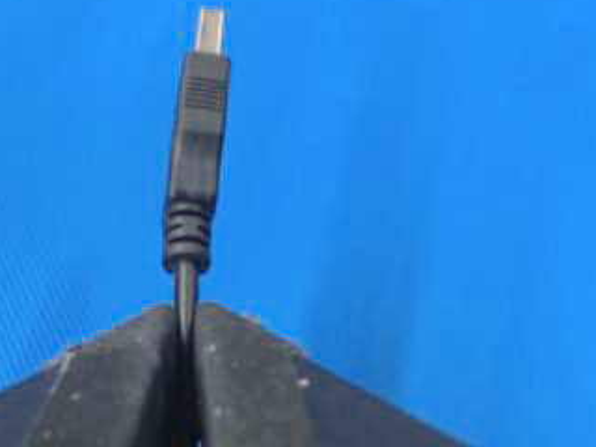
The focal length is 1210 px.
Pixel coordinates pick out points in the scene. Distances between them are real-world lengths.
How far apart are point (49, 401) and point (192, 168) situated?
0.216 feet

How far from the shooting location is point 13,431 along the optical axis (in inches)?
3.67

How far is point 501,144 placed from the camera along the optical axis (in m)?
0.244

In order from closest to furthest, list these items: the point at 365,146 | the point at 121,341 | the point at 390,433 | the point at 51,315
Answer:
the point at 390,433
the point at 121,341
the point at 51,315
the point at 365,146

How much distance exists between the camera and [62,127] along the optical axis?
0.235 m

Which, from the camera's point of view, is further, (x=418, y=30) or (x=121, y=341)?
(x=418, y=30)

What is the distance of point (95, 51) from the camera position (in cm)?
24.7

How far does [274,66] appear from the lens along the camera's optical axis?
0.816 ft

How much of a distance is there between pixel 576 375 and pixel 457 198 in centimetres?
4.1

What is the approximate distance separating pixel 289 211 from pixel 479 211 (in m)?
0.036

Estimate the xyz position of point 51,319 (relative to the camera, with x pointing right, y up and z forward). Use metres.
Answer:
(-0.044, -0.017, 0.212)

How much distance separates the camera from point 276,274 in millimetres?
222

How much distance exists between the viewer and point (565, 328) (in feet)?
0.727

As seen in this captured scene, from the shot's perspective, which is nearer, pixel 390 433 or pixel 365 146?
pixel 390 433

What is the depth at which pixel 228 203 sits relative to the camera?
229mm

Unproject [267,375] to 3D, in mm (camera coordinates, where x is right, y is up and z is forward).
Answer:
(-3, -14, 114)

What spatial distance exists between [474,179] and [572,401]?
4.8 centimetres

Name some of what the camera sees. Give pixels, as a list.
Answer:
- wire (187, 222)
